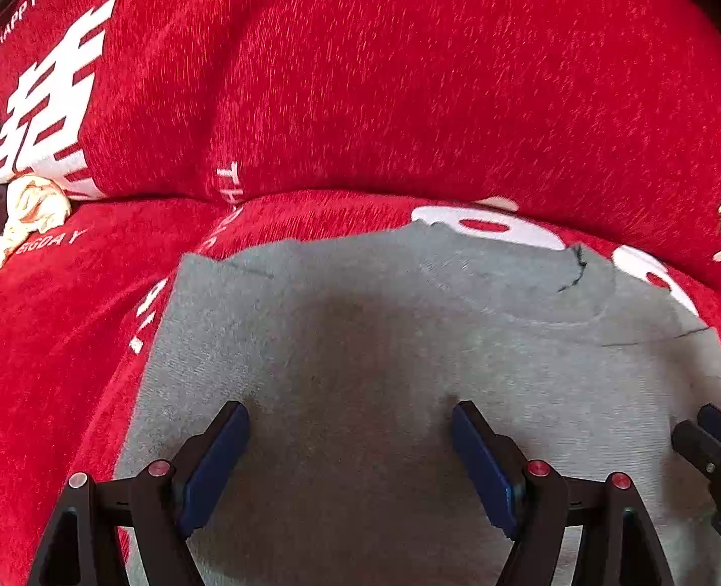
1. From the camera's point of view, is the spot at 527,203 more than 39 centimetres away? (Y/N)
N.
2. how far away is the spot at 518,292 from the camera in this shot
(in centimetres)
The spot at 518,292 sits about 18.0 centimetres away.
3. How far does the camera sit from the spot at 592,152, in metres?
Close to 0.170 metres.
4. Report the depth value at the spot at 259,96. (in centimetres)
It's roughly 20.1 centimetres from the lens.
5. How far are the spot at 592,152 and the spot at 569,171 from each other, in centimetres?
It comes to 2.7 centimetres.
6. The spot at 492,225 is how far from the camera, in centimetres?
It's about 24.6 centimetres away.
